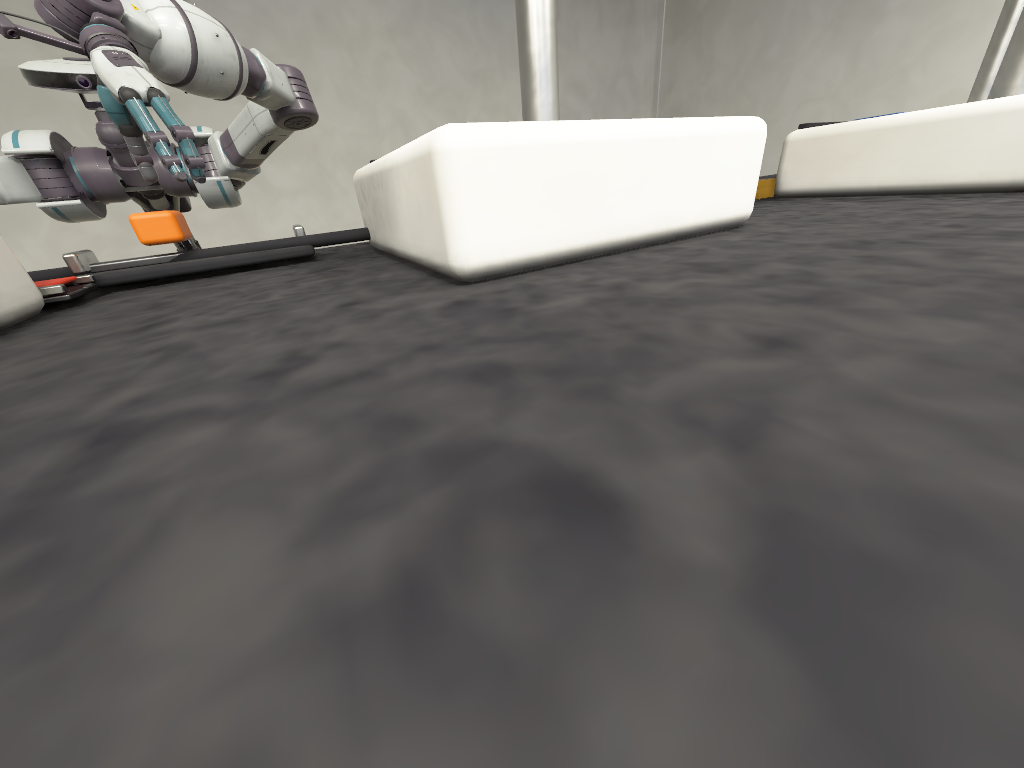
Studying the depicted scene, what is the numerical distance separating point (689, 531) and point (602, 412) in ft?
0.22

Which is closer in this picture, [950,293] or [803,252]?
[950,293]

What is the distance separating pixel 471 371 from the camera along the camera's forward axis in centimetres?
22.0

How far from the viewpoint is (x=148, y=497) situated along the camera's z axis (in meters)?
0.14

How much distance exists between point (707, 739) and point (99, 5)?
1.03 m

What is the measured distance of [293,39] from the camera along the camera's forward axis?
3.22 metres

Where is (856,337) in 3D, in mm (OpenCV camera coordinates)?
(195, -26, 213)

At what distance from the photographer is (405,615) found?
95mm

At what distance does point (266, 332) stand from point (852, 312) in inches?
17.56

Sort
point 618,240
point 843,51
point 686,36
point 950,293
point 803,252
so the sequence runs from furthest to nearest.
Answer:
point 686,36, point 843,51, point 618,240, point 803,252, point 950,293

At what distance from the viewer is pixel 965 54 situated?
9.154 ft

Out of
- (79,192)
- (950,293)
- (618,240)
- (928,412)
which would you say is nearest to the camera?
(928,412)

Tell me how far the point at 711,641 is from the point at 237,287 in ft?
2.21

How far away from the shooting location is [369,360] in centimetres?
25.0

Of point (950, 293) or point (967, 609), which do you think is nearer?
point (967, 609)

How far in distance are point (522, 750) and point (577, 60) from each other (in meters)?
5.91

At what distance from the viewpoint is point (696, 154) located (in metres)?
0.50

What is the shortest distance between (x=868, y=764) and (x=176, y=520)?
0.632 ft

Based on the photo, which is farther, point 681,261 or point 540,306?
point 681,261

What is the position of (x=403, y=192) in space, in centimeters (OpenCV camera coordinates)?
(-13.8, -24.3, 47.7)

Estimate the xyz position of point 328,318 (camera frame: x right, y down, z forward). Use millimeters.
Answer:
(-172, -61, 352)

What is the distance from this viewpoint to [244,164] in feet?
3.85

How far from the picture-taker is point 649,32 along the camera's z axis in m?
4.76
